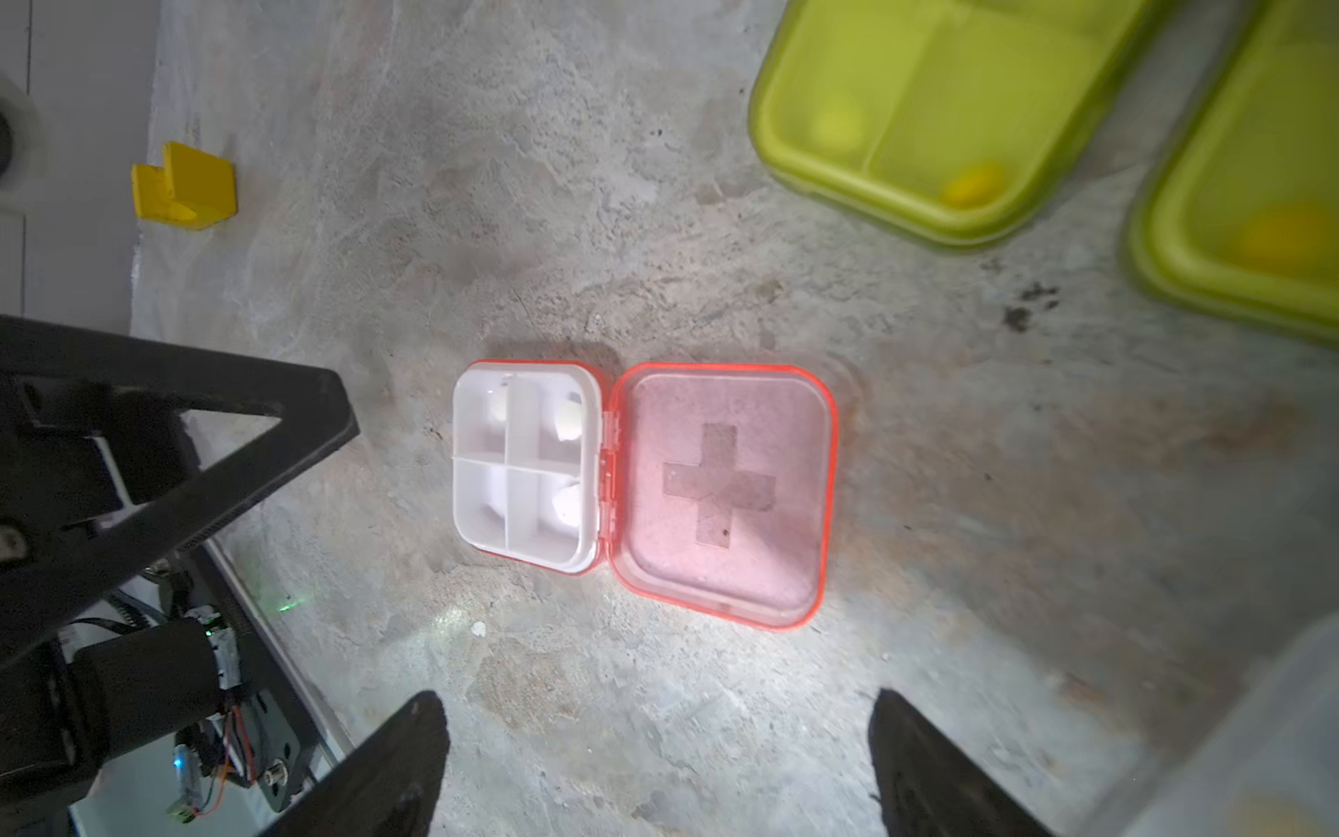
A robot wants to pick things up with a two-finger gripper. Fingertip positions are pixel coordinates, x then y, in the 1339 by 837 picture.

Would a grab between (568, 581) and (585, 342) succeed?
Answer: Yes

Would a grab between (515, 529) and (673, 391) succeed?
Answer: No

